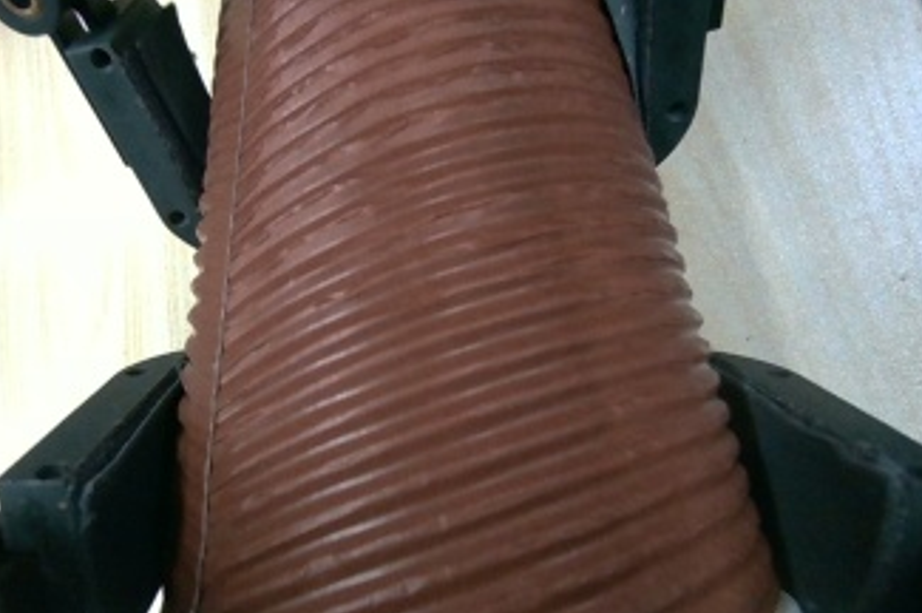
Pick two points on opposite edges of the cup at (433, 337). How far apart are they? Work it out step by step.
True size ≈ 6.0 cm
Edge pixels: (191, 337), (702, 337)
Size in the image = 702 - 191 = 511 px
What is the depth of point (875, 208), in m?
0.139
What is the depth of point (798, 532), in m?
0.068
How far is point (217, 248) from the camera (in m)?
0.073
